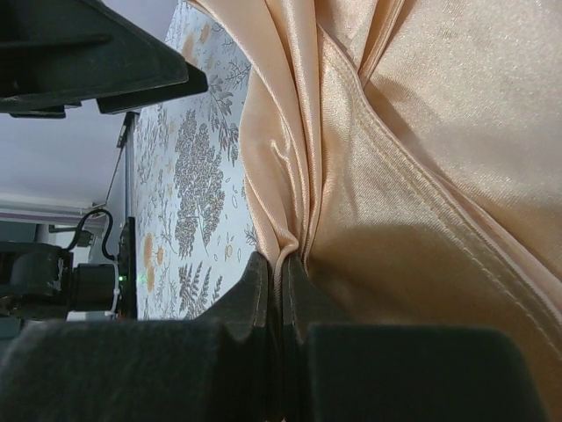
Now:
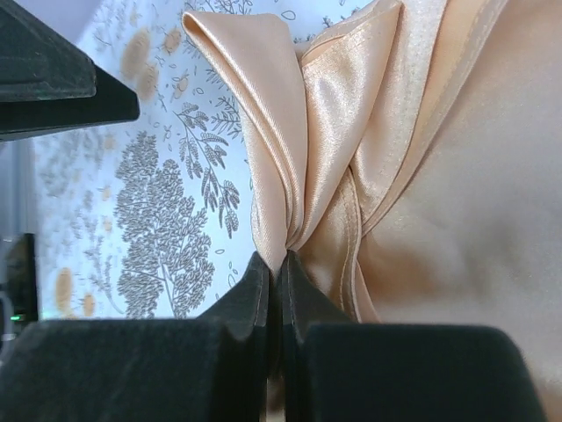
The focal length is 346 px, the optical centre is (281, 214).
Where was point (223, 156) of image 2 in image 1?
[230, 106]
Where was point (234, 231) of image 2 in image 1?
[235, 161]
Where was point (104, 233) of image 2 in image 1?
[168, 197]
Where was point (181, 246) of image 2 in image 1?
[207, 186]
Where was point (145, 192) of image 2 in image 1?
[189, 155]
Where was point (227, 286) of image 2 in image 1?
[231, 205]
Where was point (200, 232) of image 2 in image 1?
[217, 170]
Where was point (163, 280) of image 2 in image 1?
[198, 217]
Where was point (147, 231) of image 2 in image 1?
[190, 184]
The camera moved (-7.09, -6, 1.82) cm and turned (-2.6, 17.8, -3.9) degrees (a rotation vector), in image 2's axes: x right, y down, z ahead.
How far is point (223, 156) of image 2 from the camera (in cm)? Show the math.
Match in image 1: (230, 106)
Lens distortion: small
Corrected for the turn = (230, 106) rotated by (2.6, -17.8, 3.9) degrees = (118, 69)
Shift in x = 118 - 223 = -105 px
Pixels from centre = 118 - 281 = -163 px
Depth = (focal length * move right - pixels from centre * move ahead) / shift = (346 * (-7.09) - (-163) * 1.82) / (-105) = (-2453.14 - (-296.66)) / (-105) = -2156.48 / (-105) = 20.5 cm
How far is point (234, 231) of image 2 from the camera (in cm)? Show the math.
Match in image 1: (235, 161)
Lens distortion: small
Corrected for the turn = (235, 161) rotated by (2.6, -17.8, 3.9) degrees = (121, 132)
Shift in x = 121 - 234 = -113 px
Pixels from centre = 121 - 281 = -160 px
Depth = (focal length * move right - pixels from centre * move ahead) / shift = (346 * (-7.09) - (-160) * 1.82) / (-113) = (-2453.14 - (-291.2)) / (-113) = -2161.94 / (-113) = 19.1 cm
